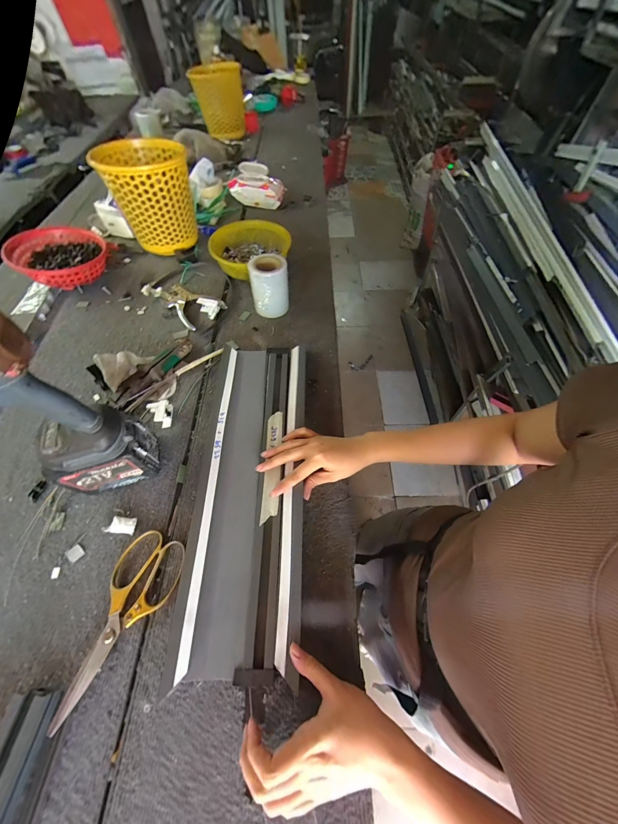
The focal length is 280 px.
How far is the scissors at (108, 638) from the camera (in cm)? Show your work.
Edge pixels: (154, 530), (50, 738)
Real size across the view ~ 28.1 cm
Size in pixels = sqrt((154 - 50)**2 + (738 - 530)**2) = 233 px
Distance from the camera = focal length * real size / size in pixels = 280 * 28.1 / 233 = 33.8 cm
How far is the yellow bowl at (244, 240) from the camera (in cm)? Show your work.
Edge pixels: (207, 248), (291, 248)
Real size across the view ~ 20.8 cm
Size in pixels = 291 - 207 = 84 px
Distance from the camera = focal length * real size / size in pixels = 280 * 20.8 / 84 = 69.3 cm
